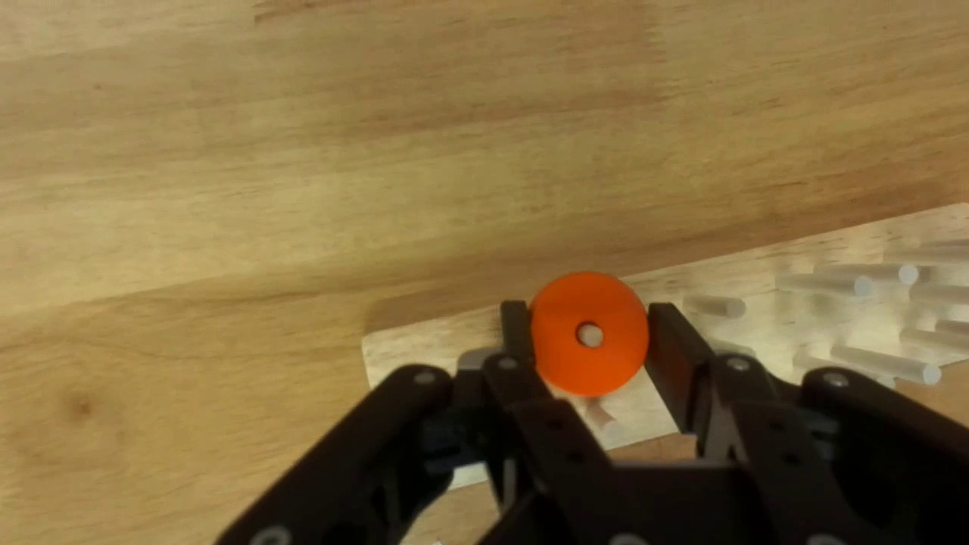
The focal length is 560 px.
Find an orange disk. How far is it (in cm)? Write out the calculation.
Location: (591, 369)
Edges: (584, 272), (595, 395)
Apparent size = √((595 - 584)² + (395 - 272)²) = 123 px
Real size ≈ 3.6 cm
Distance from the camera = focal length × real size / apparent size = 560 × 3.6 / 123 = 16.4 cm
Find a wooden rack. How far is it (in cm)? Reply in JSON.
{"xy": [409, 344], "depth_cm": 17.6}
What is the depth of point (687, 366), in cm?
13.5
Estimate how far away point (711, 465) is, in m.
0.097
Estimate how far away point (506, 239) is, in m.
0.186
